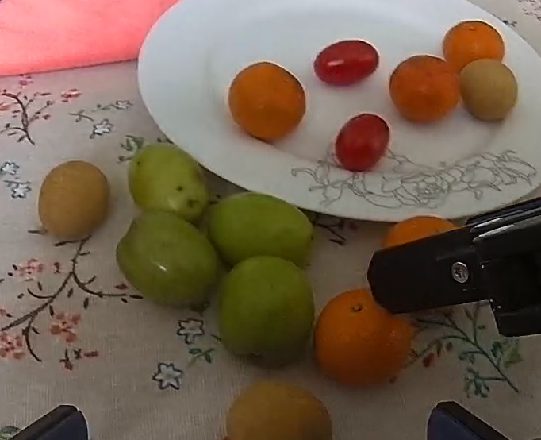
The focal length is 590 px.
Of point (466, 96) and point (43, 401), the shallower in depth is point (43, 401).
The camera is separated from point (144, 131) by 258 mm.
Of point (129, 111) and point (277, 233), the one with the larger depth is point (129, 111).
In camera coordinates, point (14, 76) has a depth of 292 mm.
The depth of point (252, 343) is 171 mm.
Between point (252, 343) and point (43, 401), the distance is 71 mm.
